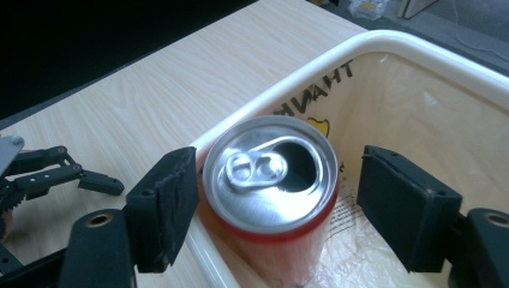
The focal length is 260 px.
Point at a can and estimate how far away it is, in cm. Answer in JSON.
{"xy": [270, 171], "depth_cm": 10.6}
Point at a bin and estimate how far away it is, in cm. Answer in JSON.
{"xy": [389, 93], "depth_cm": 17.1}
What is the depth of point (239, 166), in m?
0.11
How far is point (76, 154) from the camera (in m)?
0.32
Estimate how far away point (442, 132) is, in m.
0.16
